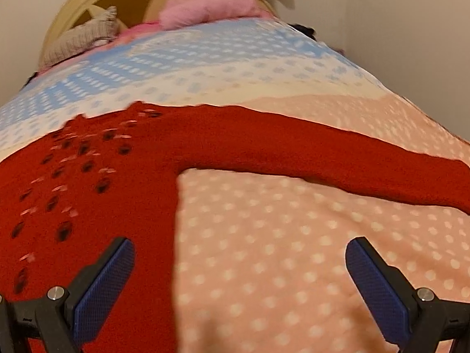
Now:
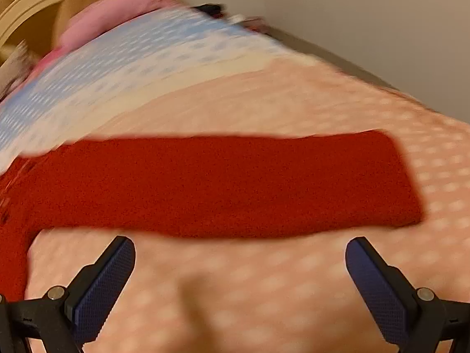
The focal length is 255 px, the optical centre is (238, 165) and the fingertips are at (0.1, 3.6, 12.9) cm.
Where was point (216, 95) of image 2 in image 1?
[348, 108]
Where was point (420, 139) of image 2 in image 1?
out of view
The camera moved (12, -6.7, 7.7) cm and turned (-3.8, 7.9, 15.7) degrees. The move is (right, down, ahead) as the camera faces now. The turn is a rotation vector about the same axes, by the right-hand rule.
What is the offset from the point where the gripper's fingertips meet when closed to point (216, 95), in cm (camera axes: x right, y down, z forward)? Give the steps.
Match in image 1: (348, 108)
Lens distortion: too large to triangulate
Estimated depth ~ 31.0 cm
Right of the camera ~ -2.8 cm
Down from the camera ~ -8.8 cm
Offset = (right, down, depth) - fingertips = (-2.8, -8.8, 31.0) - (0.1, 3.6, 12.9) = (-2.9, -12.4, 18.1) cm
Would closing now pinch that exact spot? no
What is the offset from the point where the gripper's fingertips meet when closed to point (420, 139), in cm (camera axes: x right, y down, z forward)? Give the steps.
Match in image 1: out of view, so can't triangulate
Estimated depth ~ 19.9 cm
Right of the camera ~ 17.5 cm
Down from the camera ~ -2.5 cm
Offset = (right, down, depth) - fingertips = (17.5, -2.5, 19.9) - (0.1, 3.6, 12.9) = (17.4, -6.1, 7.0) cm
Would closing now pinch that exact spot? no
